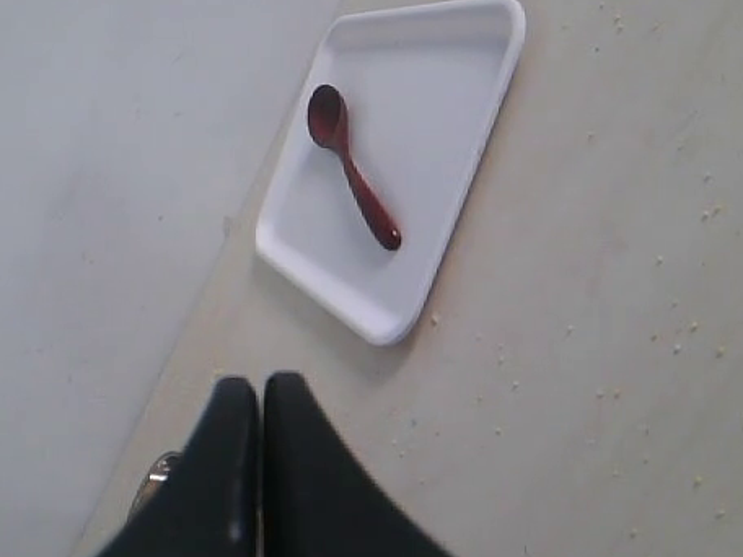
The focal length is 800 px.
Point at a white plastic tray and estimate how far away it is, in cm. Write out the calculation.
Pixel: (421, 74)
Edges: (322, 304), (438, 3)
Size in pixels = √((438 − 322)² + (304 − 3)²) = 323 px
True size ≈ 20.0 cm
Depth = focal length × true size ÷ size in pixels = 800 × 20.0 ÷ 323 = 49.5 cm
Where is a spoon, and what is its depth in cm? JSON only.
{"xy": [328, 109], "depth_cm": 59.1}
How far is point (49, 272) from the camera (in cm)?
71.7
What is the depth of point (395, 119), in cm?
51.4
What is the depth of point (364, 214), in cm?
49.4
